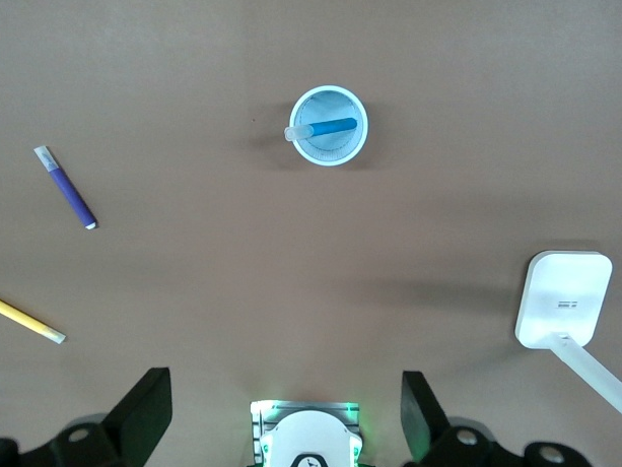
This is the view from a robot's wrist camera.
which of the marker at (324, 128) and point (301, 286) does the camera see from farther away
Tell me briefly.

It would be point (301, 286).

Camera-to-point (155, 319) range? Tell me briefly.

65.6 centimeters from the camera.

Estimate the camera's range to point (111, 109). Tell me briefly.

The depth is 54.7 centimeters.

Does point (137, 274) appear closer to the camera than point (73, 441) in this picture? (Y/N)

N

Find the distance between the marker at (324, 128) and point (301, 286). Tell me briefly.

They're about 25.8 centimeters apart.

Point (111, 109) and point (155, 319): distance? Tell me briefly.

About 33.5 centimeters, straight-line.

